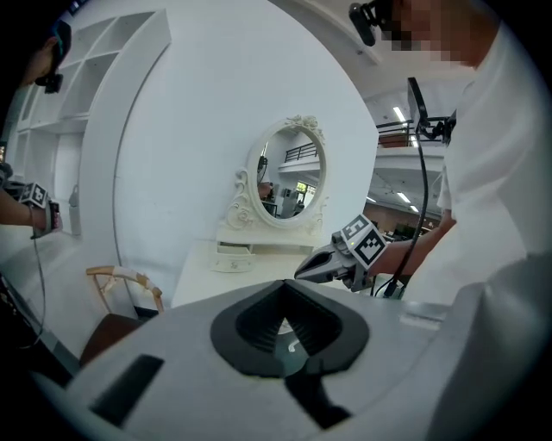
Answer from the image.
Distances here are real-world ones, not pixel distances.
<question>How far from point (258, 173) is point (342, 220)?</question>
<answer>0.885 m.</answer>
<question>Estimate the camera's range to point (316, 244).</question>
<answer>0.918 m.</answer>
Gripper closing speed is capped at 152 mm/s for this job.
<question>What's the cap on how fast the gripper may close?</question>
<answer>152 mm/s</answer>
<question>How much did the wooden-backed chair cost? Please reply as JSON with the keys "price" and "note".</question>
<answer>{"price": null, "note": "The photo doesn't show what the chair cost."}</answer>
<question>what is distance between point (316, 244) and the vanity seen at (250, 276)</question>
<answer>0.563 m.</answer>
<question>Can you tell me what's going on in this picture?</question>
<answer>A fisheye view shows a person in a white top with a gripper device at their hand beside a white dressing table with an ornate oval mirror, while another person's arm reaches in at the left.</answer>
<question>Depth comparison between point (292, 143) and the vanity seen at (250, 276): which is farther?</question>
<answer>Point (292, 143).</answer>
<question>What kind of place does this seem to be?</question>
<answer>An indoor room with white walls</answer>
